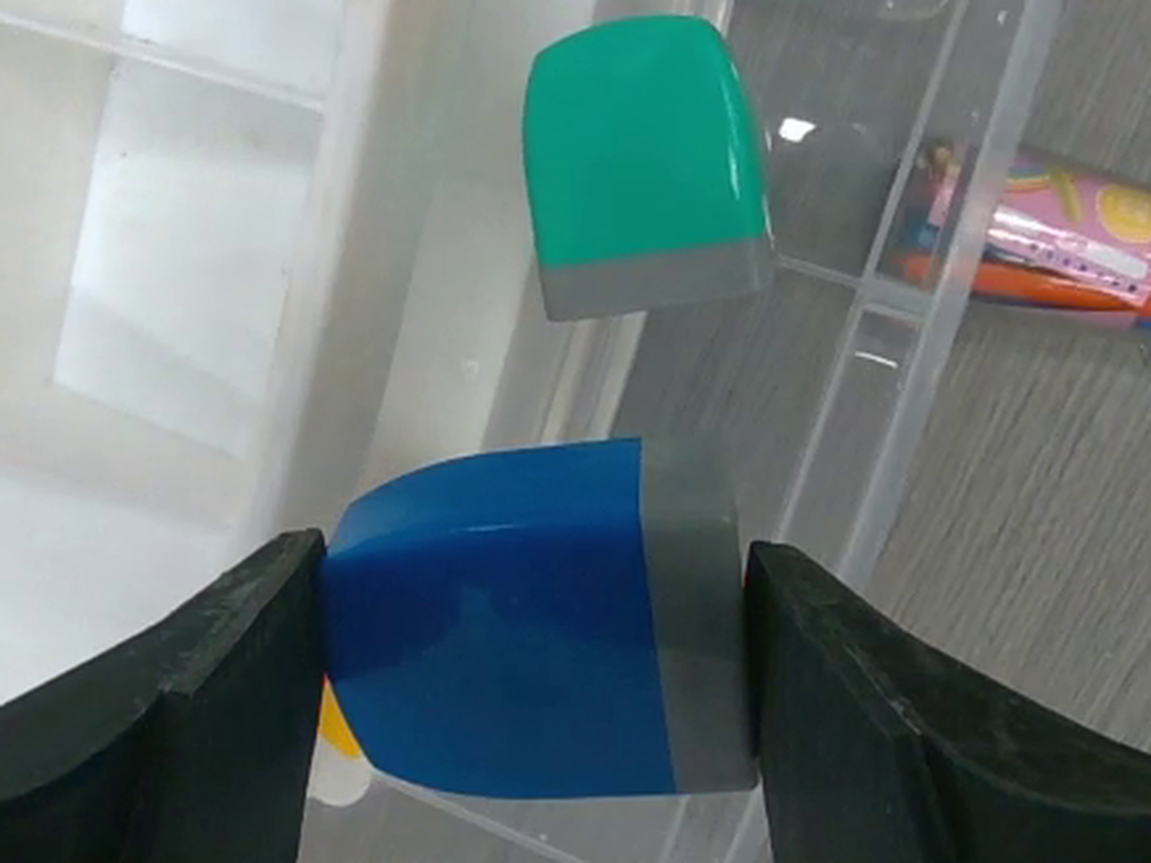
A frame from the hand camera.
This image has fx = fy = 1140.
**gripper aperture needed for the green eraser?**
Just about 4.3 cm.

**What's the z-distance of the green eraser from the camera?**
Close to 20.5 cm.

